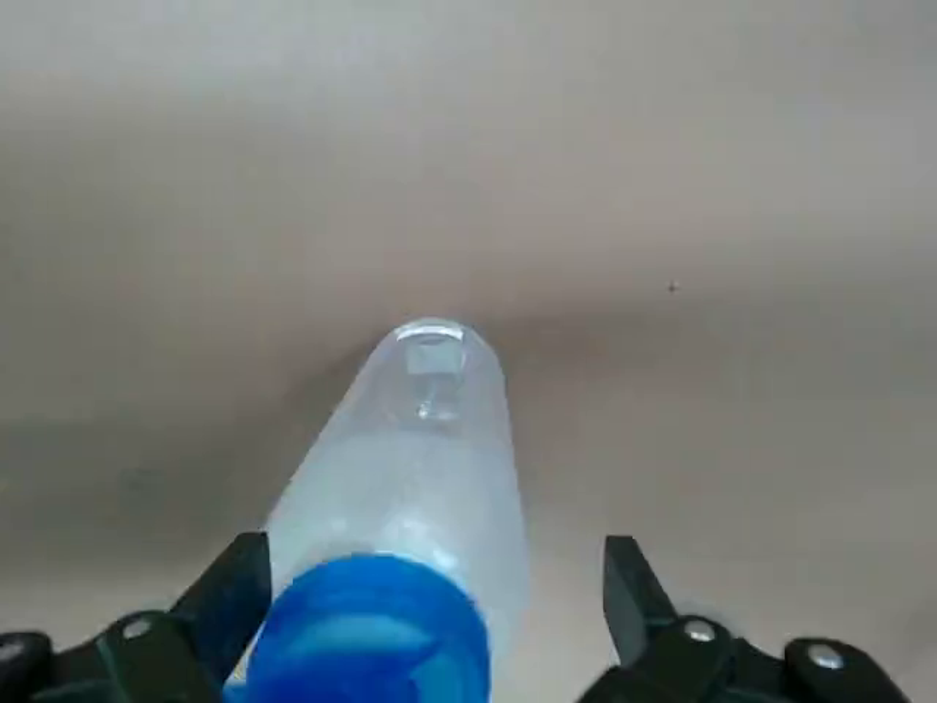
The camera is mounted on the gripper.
Before grasping the blue cap at pixel (366,631), does the gripper need to go left?
=> yes
Up or down, and how much, to bring the fingers in line with the blue cap at pixel (366,631) in the wrist camera picture? [mm]
=> down 9
